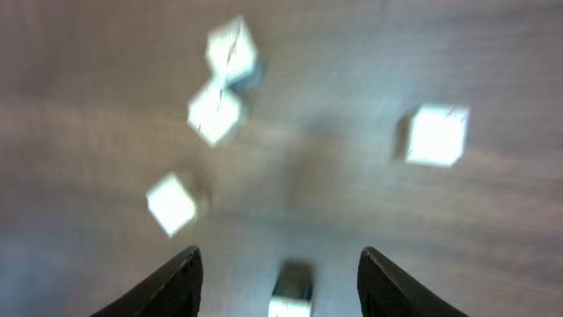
[request] How much should the hand move up or down, in its own frame, to line up with the pale block seen at <438, 122>?
[reply] 1.8 cm up
[request] How far is the pale block seen at <438, 122> displaced sideways from the gripper fingers?
A. 9.7 cm left B. 9.7 cm right
[reply] B
